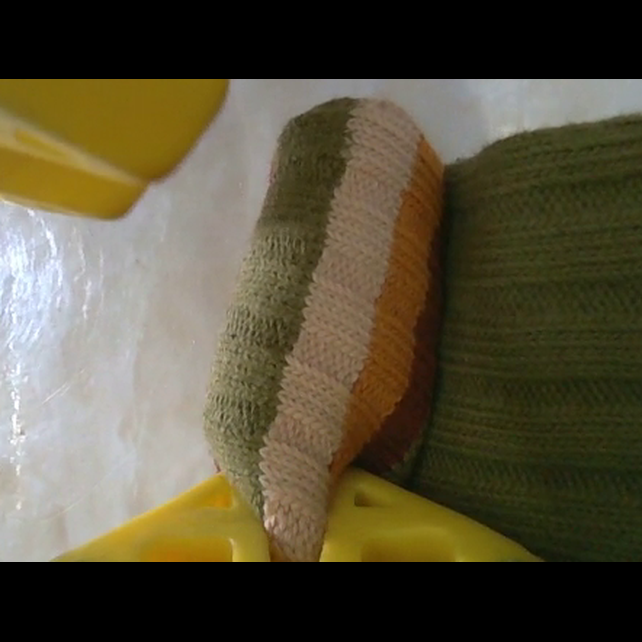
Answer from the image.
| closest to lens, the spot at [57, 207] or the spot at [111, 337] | the spot at [57, 207] |
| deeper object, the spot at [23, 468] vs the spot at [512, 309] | the spot at [23, 468] |
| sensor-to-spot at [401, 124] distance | 3.4 in |
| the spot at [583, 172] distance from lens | 3.5 in |
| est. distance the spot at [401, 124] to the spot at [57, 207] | 2.4 in |
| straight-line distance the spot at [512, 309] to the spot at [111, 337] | 4.1 in |
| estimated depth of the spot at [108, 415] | 5.7 in |
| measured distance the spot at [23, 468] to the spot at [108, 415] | 1.5 in |
